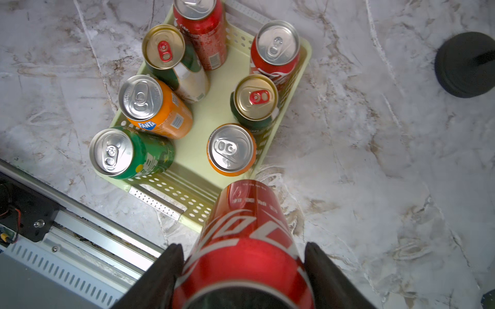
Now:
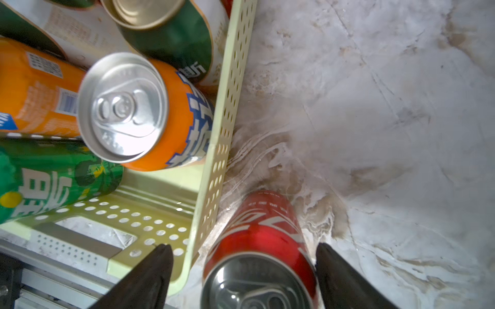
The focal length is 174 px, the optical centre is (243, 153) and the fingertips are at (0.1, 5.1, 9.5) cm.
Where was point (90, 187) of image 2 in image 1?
[159, 168]
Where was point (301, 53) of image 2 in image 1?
[302, 127]
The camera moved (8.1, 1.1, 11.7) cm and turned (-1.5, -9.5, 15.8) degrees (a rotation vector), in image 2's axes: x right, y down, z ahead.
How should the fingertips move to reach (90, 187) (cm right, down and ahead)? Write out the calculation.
Same point in image 1: (159, 168)
Lens distortion: small
Corrected for the turn = (159, 168) rotated by (1.5, 9.5, -15.8) degrees = (198, 180)
Disparity in x = 198 − 90 = 108 px
Pixels from centre = 198 − 243 = -45 px
Depth = (focal length × move right − pixels from centre × move ahead) ÷ disparity = (174 × 8.1 − (-45) × 11.7) ÷ 108 = (1409.4 − (-526.5)) ÷ 108 = 1935.9 ÷ 108 = 17.9 cm
Right of the camera ≈ -15.8 cm
Down from the camera ≈ 3.3 cm
Offset = (right, down, depth) − fingertips = (-15.8, 3.3, 17.9) − (0.1, 5.1, 9.5) = (-15.9, -1.8, 8.4) cm
Between the fingers? no
